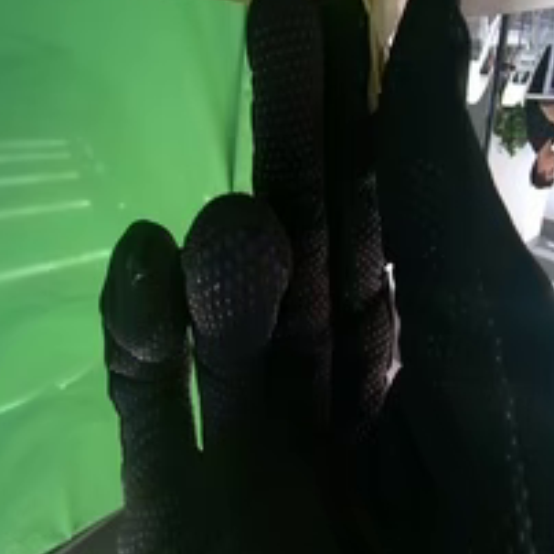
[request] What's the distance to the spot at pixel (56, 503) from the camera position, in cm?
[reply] 113.8 centimetres
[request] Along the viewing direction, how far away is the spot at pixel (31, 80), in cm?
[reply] 82.0 centimetres
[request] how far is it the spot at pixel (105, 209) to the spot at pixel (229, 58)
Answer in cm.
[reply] 51.9 centimetres
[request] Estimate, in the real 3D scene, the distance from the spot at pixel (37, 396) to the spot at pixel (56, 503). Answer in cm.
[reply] 27.6 centimetres
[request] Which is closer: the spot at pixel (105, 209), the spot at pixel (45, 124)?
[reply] the spot at pixel (45, 124)
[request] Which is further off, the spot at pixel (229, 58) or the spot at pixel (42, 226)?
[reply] the spot at pixel (229, 58)
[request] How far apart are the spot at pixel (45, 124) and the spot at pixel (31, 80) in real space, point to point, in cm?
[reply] 7.0 centimetres
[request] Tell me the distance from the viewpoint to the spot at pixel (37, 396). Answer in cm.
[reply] 101.9 centimetres
